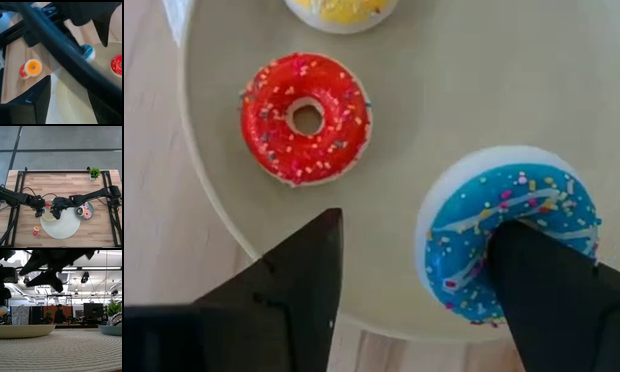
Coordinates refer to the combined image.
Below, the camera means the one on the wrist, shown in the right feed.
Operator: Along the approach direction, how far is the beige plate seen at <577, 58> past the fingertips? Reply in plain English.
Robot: The fingertips would draw even with the beige plate seen at <577, 58> after a forward move of 3.2 in.
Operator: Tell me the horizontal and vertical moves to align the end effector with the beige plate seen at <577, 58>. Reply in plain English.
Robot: To point right at the beige plate seen at <577, 58>, I need to shift 2.9 in to the right and 1.5 in up.
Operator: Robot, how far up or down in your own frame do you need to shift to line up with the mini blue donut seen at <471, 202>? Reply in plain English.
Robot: The gripper's vertical error to the mini blue donut seen at <471, 202>, expressed in its own frame, is 0.6 in up.
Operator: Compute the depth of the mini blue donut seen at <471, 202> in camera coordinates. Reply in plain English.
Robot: The distance between the camera and the mini blue donut seen at <471, 202> comes out to 3.6 in.
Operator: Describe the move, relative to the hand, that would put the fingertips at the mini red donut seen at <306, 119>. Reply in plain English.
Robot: Your fingertips get to the mini red donut seen at <306, 119> if you move the hand 1.6 in to the left, 0.7 in up and 2.1 in forward.
